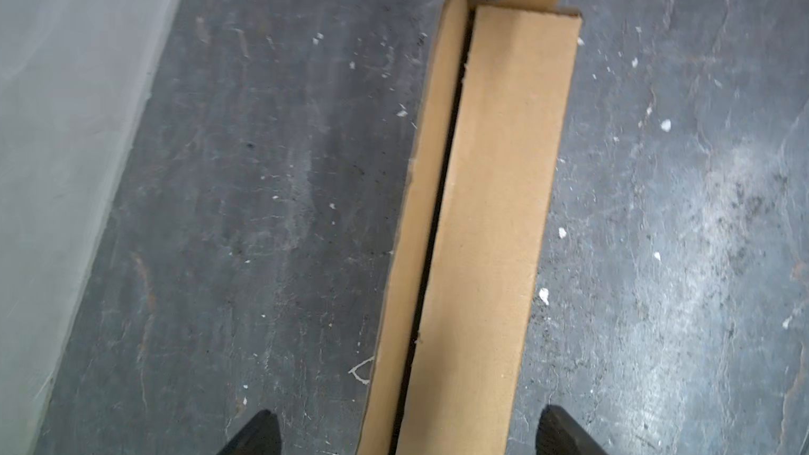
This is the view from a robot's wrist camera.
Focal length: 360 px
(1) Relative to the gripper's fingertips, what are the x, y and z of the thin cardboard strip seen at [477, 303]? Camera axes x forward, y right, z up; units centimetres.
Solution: [5.8, 3.0, 2.1]
